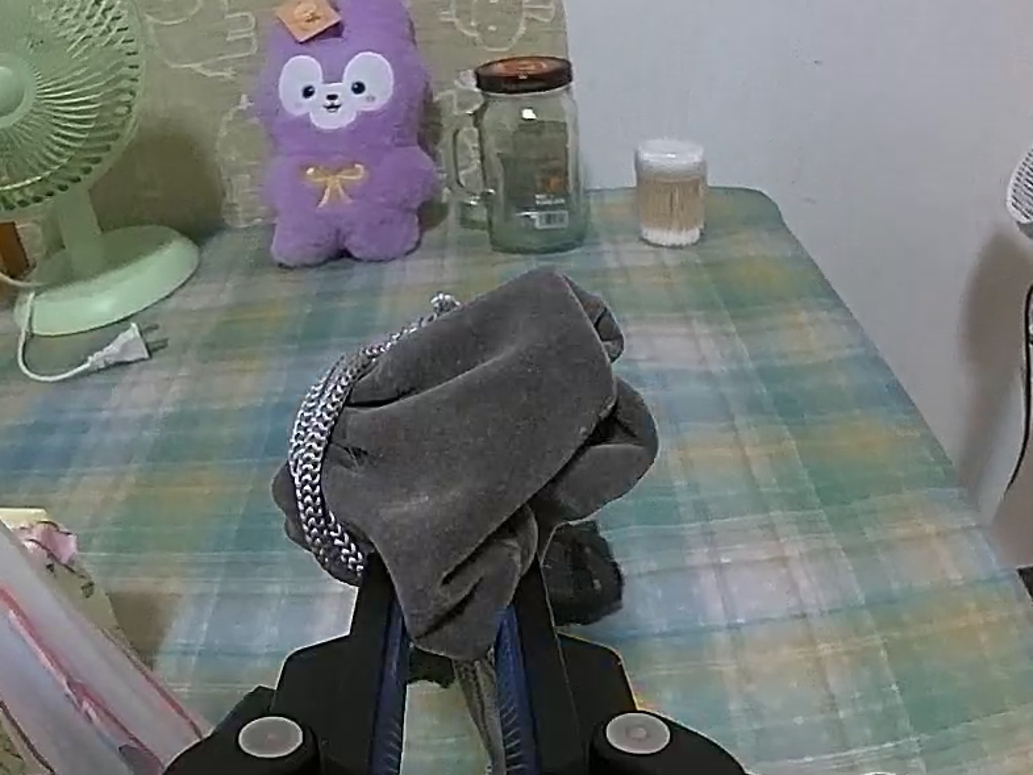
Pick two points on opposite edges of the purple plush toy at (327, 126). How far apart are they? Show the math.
Physical size ≈ 12.0 cm
Endpoints: (267, 132), (419, 119)
Apparent size = sqrt((419 - 267)^2 + (132 - 119)^2) = 153 px
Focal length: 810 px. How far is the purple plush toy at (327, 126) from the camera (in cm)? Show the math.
Depth = focal length * physical size / apparent size = 810 * 12.0 / 153 = 63.5 cm
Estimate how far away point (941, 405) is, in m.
0.82
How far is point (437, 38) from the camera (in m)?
0.64
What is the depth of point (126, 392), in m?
0.52
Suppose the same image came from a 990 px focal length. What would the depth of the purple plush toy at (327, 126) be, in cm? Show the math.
Depth = focal length * physical size / apparent size = 990 * 12.0 / 153 = 77.6 cm
